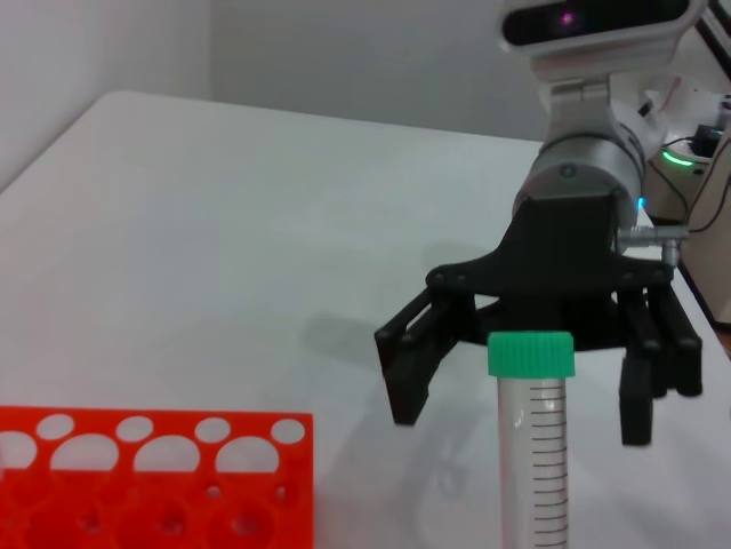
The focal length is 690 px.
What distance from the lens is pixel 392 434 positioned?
1.368 ft

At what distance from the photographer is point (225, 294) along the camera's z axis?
0.501m

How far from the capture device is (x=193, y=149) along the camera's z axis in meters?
0.670

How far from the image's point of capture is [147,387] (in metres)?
0.424

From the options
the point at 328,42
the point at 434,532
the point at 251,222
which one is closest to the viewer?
the point at 434,532

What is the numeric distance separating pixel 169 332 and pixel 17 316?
0.097 metres

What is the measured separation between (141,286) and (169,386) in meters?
0.101

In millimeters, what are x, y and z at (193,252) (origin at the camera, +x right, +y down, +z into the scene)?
(-126, -20, 537)

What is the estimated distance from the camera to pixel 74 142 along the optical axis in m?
0.650

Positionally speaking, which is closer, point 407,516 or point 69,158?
point 407,516

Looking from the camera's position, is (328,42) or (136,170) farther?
(328,42)

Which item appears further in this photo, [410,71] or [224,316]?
[410,71]

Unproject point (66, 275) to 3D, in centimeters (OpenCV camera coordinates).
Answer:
(-20.6, -0.2, 49.6)

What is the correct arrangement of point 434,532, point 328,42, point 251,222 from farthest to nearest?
point 328,42 → point 251,222 → point 434,532

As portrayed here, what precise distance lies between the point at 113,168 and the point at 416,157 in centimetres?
29.3

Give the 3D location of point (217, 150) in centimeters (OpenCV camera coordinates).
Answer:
(-13.5, -12.3, 67.4)

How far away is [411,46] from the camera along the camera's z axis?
91.3 centimetres

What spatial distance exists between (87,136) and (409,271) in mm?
342

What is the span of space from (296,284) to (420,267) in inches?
4.09

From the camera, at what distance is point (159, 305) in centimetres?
48.2

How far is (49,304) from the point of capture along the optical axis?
470 mm

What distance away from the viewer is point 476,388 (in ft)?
1.494

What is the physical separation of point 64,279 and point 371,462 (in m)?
0.256
